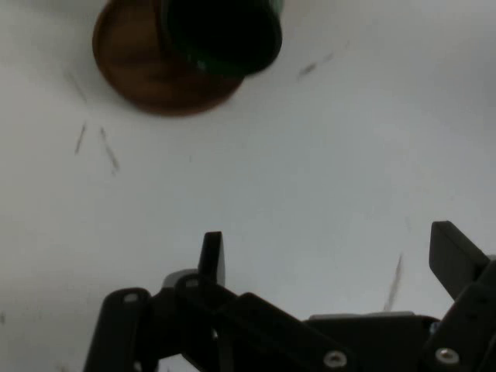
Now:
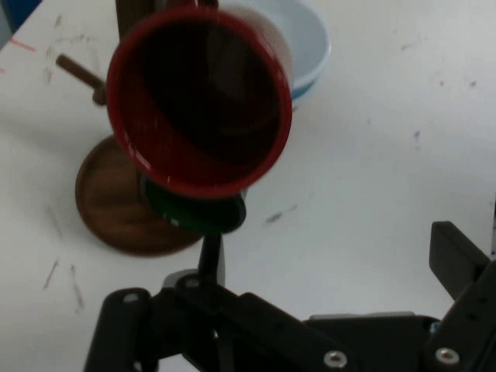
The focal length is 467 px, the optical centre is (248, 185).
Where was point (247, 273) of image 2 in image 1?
[286, 126]
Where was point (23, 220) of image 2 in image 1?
[43, 86]
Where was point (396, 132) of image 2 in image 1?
out of view
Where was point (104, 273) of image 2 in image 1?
[135, 134]
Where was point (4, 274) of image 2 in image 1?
[32, 141]
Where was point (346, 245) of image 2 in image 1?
[391, 91]
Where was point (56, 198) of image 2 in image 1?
[74, 62]
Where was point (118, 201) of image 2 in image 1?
[140, 59]
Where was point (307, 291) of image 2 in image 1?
[352, 140]
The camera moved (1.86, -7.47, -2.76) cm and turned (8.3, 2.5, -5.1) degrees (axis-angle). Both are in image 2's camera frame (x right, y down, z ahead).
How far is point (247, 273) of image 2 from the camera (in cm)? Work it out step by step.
Match in image 1: (286, 126)
Lens distortion: small
Corrected for the turn = (286, 126) rotated by (-8.3, -2.5, 5.1) degrees = (267, 197)
Disparity in y = 197 - 273 = -76 px
Pixels from centre = 197 - 185 = 12 px
Depth = (focal length · move down - pixels from centre · move ahead) / disparity = (467 · (-7.47) - 12 · (-2.76)) / (-76) = (-3488.49 - (-33.12)) / (-76) = -3455.37 / (-76) = 45.5 cm
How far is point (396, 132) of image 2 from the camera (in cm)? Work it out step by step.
Match in image 1: out of view, so can't triangulate
Depth by eye ≈ 57.8 cm
